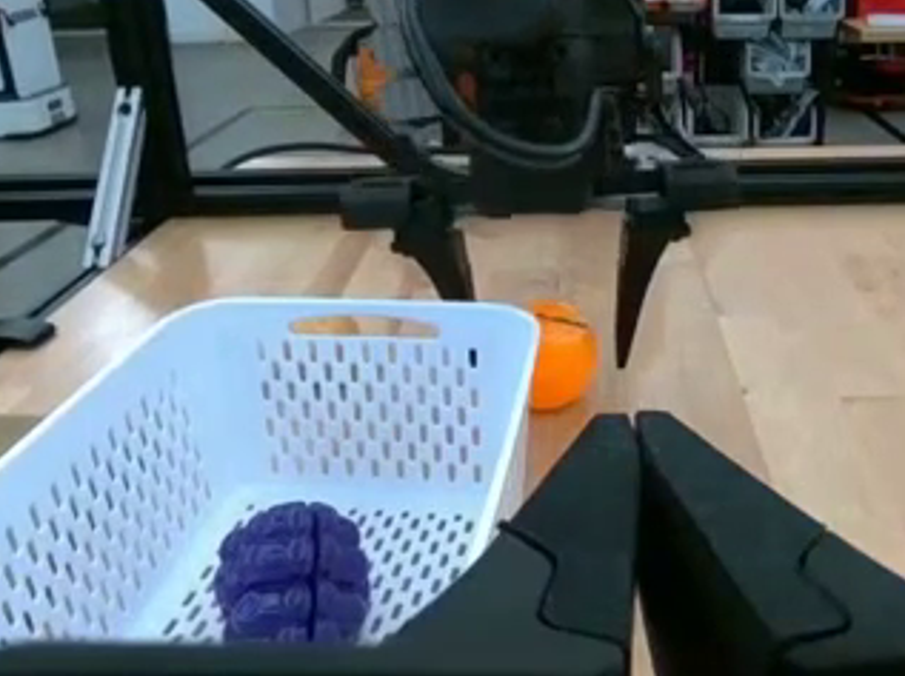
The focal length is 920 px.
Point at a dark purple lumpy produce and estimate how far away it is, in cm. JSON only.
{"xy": [289, 586], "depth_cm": 28.0}
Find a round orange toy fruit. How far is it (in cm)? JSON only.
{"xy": [569, 340], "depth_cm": 43.5}
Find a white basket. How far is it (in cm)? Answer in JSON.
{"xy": [244, 417], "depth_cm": 38.2}
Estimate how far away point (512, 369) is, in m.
0.358
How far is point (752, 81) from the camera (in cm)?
220.9
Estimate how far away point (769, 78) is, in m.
2.195
